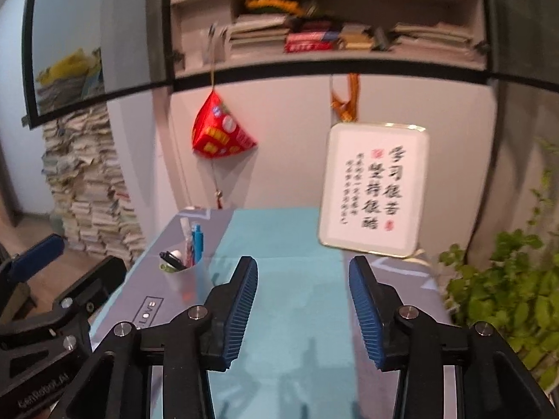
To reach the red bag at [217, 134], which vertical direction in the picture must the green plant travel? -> up
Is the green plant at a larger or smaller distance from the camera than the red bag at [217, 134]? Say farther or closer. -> closer
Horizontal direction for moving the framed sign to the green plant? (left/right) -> right
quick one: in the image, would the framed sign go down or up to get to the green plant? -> down
